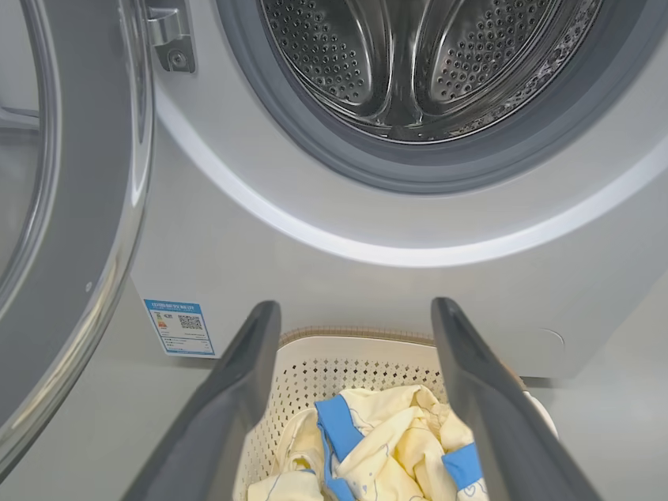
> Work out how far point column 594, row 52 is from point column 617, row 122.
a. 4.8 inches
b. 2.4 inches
b
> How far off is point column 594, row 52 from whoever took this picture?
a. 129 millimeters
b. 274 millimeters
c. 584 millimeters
b
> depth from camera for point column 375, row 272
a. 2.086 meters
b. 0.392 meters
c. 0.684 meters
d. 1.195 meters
b
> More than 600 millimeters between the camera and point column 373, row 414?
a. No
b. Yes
a
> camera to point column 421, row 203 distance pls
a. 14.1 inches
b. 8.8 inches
a
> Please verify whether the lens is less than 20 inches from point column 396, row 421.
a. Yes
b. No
a
